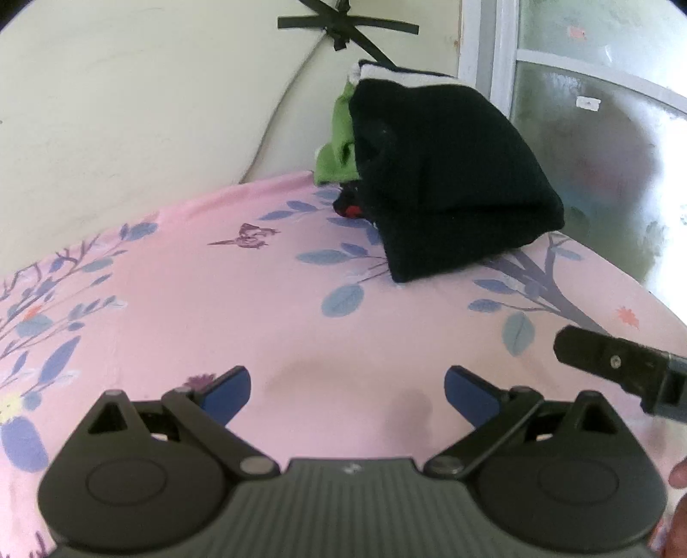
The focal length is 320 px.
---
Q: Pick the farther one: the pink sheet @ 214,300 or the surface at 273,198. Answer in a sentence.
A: The more distant is the surface at 273,198.
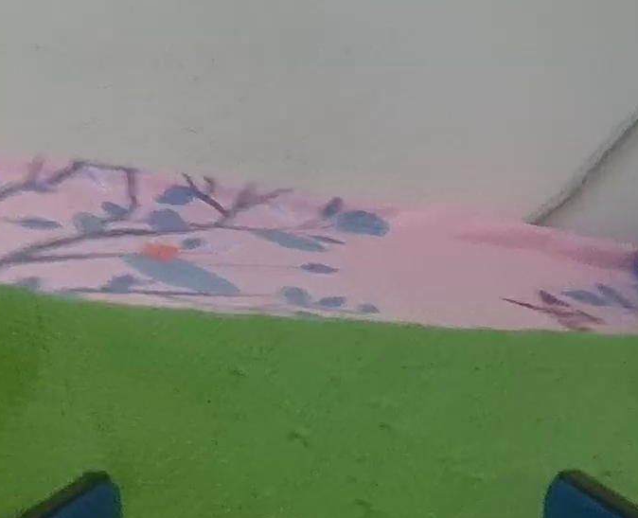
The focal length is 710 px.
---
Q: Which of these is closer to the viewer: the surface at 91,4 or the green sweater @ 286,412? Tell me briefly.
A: Closer: the green sweater @ 286,412
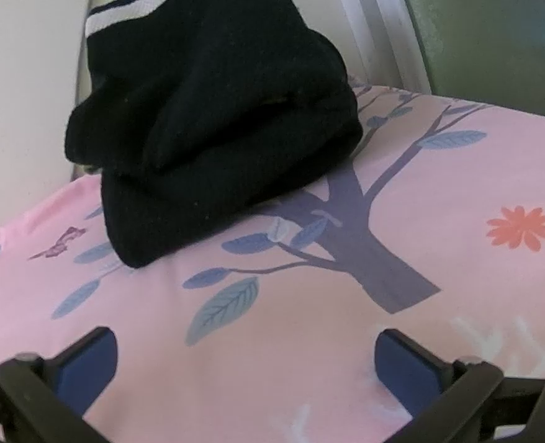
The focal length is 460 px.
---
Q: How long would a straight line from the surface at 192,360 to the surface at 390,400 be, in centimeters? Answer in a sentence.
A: They're about 9.3 cm apart.
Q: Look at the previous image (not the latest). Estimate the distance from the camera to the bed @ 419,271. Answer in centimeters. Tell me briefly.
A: Roughly 48.6 cm from the viewpoint.
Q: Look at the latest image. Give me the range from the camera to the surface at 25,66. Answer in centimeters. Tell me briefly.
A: 46.2 cm from the camera.
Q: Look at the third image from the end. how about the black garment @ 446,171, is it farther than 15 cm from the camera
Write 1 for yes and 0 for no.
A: 1
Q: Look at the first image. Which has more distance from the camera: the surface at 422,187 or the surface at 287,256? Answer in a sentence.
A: The surface at 287,256 is deeper.
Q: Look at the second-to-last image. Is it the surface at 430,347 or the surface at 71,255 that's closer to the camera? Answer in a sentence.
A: The closer one is the surface at 430,347.
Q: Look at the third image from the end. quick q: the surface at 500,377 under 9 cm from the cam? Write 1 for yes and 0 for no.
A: 0
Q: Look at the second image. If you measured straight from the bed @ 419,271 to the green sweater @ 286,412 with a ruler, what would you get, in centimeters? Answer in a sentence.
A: I get 28.1 cm.
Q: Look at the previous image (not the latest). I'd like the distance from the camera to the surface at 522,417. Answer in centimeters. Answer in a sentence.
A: It's 24.6 cm away.
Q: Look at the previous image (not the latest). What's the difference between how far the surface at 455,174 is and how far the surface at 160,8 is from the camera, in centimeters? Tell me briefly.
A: Estimated 8.7 cm.
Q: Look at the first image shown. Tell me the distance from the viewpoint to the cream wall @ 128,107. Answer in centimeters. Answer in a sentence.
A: It's roughly 26.9 cm from the lens.
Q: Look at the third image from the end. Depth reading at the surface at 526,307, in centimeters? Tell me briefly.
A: 23.1 cm from the camera.
